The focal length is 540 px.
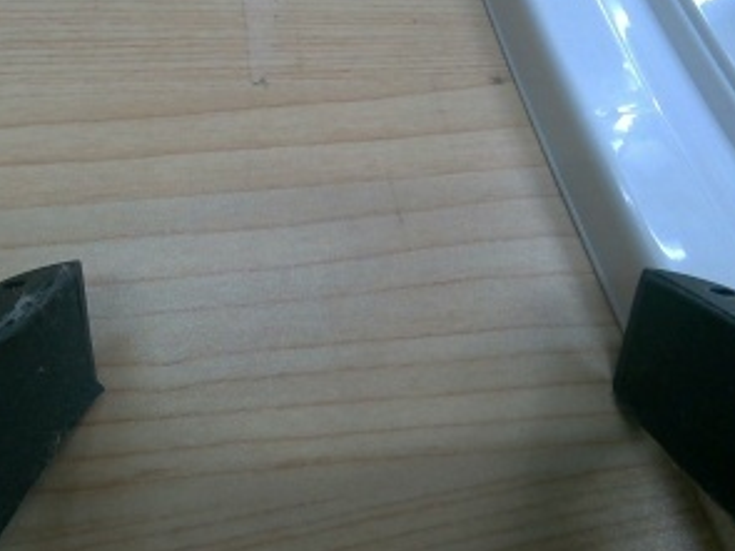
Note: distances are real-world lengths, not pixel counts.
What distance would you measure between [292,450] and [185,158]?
0.217 ft

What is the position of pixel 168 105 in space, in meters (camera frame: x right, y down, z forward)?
(-0.046, -0.039, 0.121)

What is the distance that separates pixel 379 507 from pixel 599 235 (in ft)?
0.231

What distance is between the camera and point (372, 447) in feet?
0.315

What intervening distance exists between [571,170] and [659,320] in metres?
0.049

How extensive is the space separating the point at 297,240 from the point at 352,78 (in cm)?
4.6

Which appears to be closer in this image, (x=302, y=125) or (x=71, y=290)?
(x=71, y=290)

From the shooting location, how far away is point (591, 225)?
119 mm

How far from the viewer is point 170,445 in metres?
0.092

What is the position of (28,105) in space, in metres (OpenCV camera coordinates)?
(-0.078, -0.039, 0.116)

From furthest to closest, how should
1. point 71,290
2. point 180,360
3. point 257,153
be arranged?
point 257,153 → point 180,360 → point 71,290

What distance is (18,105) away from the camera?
0.116 meters

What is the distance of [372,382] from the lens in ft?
0.330

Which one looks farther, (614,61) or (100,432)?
(614,61)

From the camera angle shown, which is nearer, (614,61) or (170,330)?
(170,330)

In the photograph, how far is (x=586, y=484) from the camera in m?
0.098

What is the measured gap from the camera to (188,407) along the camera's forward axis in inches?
3.72

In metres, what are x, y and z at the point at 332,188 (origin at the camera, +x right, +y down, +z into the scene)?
(-0.008, -0.019, 0.116)

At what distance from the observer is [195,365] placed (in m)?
0.098

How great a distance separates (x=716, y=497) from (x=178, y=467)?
0.080 m

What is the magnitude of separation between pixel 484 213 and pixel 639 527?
2.47 inches

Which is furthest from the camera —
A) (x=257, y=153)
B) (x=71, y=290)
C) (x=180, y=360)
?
(x=257, y=153)

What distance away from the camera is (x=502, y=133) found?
127 mm
